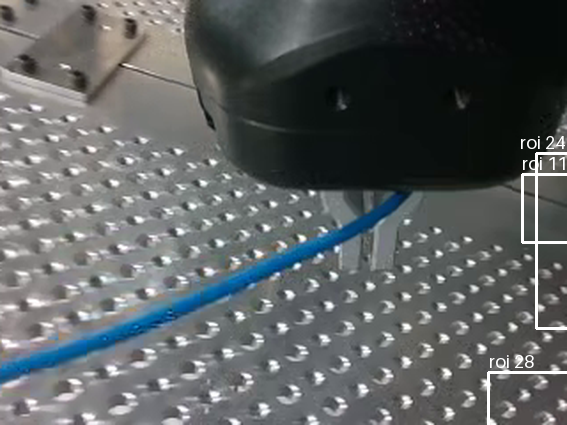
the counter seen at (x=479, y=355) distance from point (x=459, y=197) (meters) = 0.124
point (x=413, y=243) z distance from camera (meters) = 0.305
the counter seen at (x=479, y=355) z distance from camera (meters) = 0.256
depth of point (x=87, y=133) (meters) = 0.309
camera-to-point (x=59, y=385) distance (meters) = 0.203
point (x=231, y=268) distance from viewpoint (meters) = 0.261
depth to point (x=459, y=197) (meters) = 0.348
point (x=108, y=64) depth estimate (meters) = 0.355
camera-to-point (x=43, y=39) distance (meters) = 0.355
